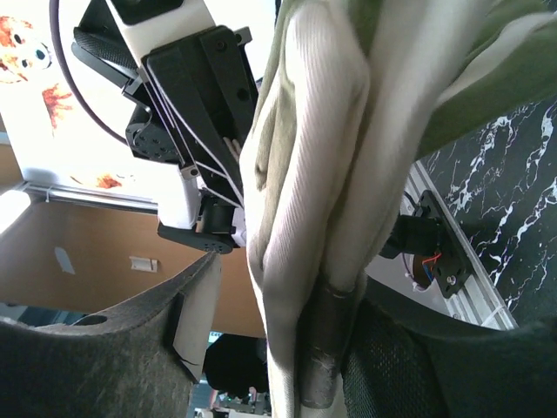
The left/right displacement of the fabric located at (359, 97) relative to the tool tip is two centimetres right.
